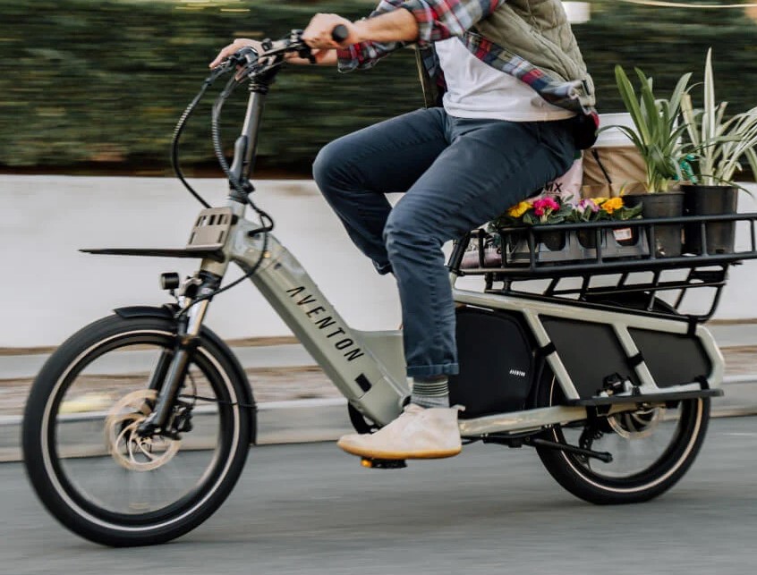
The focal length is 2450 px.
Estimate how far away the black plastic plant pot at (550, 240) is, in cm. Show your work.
Edges: (537, 240), (565, 240)
Real size ≈ 8.8 cm
Apparent size = 565 − 537 = 28 px
Distance = focal length × real size ÷ apparent size = 2450 × 8.8 ÷ 28 = 770.0 cm
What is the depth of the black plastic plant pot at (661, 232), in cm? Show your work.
Edges: (656, 192), (657, 257)
Real size ≈ 20.7 cm
Apparent size = √((657 − 656)² + (257 − 192)²) = 65 px
Distance = focal length × real size ÷ apparent size = 2450 × 20.7 ÷ 65 = 780.2 cm
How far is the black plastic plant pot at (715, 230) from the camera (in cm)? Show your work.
Edges: (709, 185), (709, 254)
Real size ≈ 22.4 cm
Apparent size = 254 − 185 = 69 px
Distance = focal length × real size ÷ apparent size = 2450 × 22.4 ÷ 69 = 795.4 cm
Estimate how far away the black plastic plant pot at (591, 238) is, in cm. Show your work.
Edges: (576, 234), (604, 234)
Real size ≈ 9.0 cm
Apparent size = 604 − 576 = 28 px
Distance = focal length × real size ÷ apparent size = 2450 × 9.0 ÷ 28 = 787.5 cm
